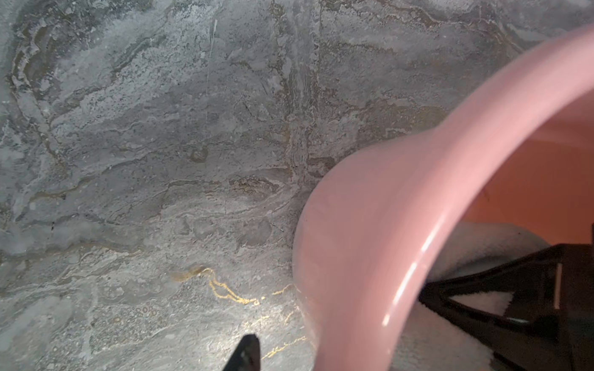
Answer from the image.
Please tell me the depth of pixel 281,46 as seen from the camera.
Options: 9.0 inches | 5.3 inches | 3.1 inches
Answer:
9.0 inches
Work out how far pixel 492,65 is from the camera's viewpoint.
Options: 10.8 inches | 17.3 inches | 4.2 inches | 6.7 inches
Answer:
10.8 inches
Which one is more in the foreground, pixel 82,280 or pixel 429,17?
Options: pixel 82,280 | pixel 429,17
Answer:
pixel 82,280
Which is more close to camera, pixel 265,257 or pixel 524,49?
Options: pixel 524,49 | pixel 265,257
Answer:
pixel 265,257
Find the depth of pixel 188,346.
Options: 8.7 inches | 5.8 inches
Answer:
8.7 inches
